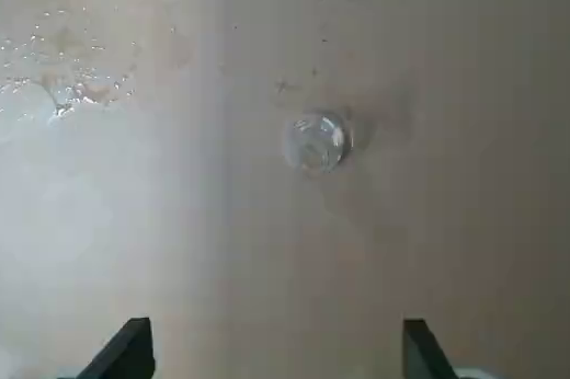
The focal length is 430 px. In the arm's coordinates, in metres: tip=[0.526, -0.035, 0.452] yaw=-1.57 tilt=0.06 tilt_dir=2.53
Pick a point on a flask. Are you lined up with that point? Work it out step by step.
Flask: pixel (317, 140)
Going straight down, the gripper lands at: (309, 162)
Offset right in the picture ≈ 0.011 m
Offset up in the picture ≈ 0.031 m
Picture right, in the arm's axes = (cos(yaw), sin(yaw)) = (cos(-1.57), sin(-1.57)) = (0.001, -1.000)
Picture up, in the arm's axes = (-sin(yaw), cos(yaw)) = (1.000, 0.001)
Move = offset right · picture right + offset up · picture up = 0.011 · (0.001, -1.000) + 0.031 · (1.000, 0.001) = (0.031, -0.011) m
Goal = tip + move = (0.526, -0.035) + (0.031, -0.011) = (0.557, -0.046) m
Distance to move = √(0.031² + (-0.011)²) = 0.033 m
Lined up (within 0.02 m)? 0.033 ≥ 0.02, so no
